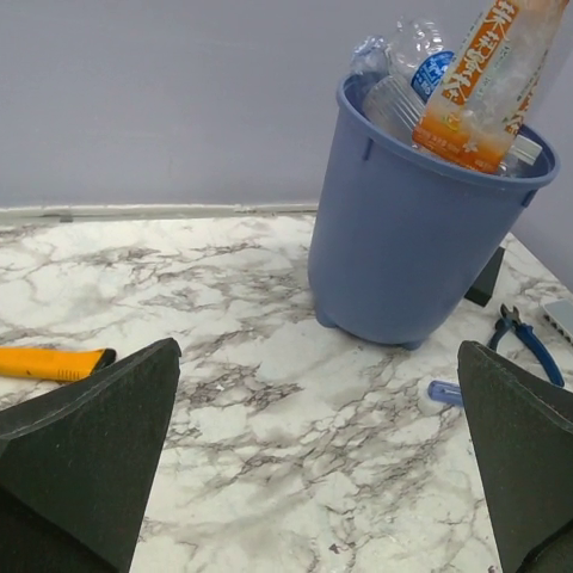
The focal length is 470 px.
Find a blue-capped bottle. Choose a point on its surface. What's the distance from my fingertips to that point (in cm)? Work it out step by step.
Where the fingertips would meet: pixel (318, 351), depth ≈ 14.9 cm
Blue-capped bottle: pixel (419, 50), depth ≈ 48.8 cm
Forward = object depth − fingertip depth = 48.8 − 14.9 = 33.9 cm
Right of the fingertips ≈ 9.1 cm
Down from the fingertips ≈ -27.3 cm
Distance = √(forward² + right² + down²) = √(33.9² + 9.1² + (-27.3)²) = 44.5 cm
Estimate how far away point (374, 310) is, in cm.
54.5
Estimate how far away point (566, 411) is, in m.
0.09
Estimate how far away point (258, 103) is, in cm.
66.7
